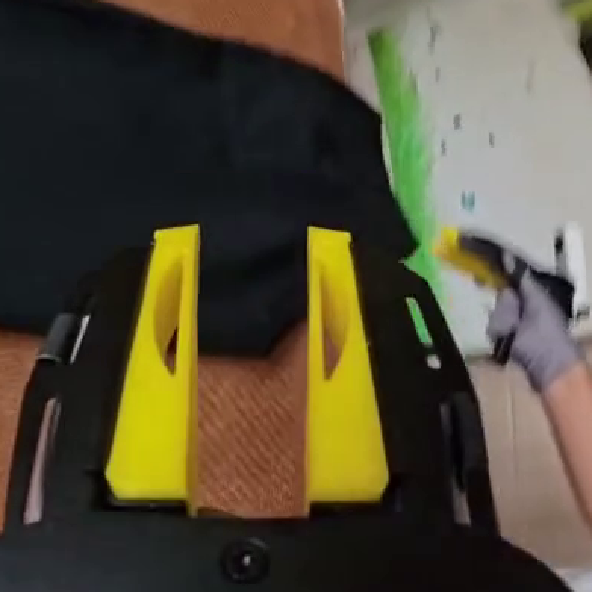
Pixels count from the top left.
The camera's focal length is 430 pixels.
What's the depth to the surface at (553, 41)? Report lengths in feet. Answer in a sentence.
Answer: Along the camera's viewing axis, the surface at (553, 41) is 6.2 ft out.
closer to camera: the surface at (510, 135) or the surface at (409, 49)? Answer in a sentence.
Answer: Between the surface at (409, 49) and the surface at (510, 135), the nearer to the camera turns out to be the surface at (510, 135).
I want to know how far the surface at (480, 40) is from the camera. Report lengths in feet. Answer in a sentence.
Answer: Seen from the camera, the surface at (480, 40) lies at a depth of 7.2 ft.
How do the surface at (559, 46) and the surface at (444, 8) compare, which is closer to the camera? Answer in a sentence.
Answer: Comparing the surface at (559, 46) with the surface at (444, 8), the nearer to the camera is the surface at (559, 46).
